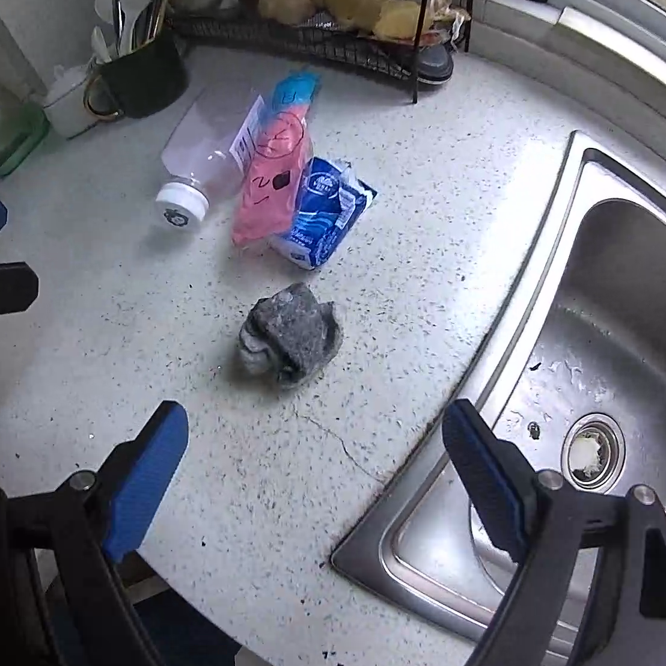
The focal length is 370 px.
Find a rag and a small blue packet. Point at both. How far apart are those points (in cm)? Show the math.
Rag: pixel (291, 335), depth ≈ 19.4 cm
Small blue packet: pixel (332, 197), depth ≈ 24.9 cm
Difference in the image plane ≈ 9.5 cm
Depth difference = 24.9 − 19.4 = 5.5 cm
Distance = √(difference in the image plane² + depth difference²) = √(9.5² + 5.5²) = 11.0 cm
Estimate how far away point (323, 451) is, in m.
0.20
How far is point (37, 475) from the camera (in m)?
0.21
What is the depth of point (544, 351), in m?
0.39
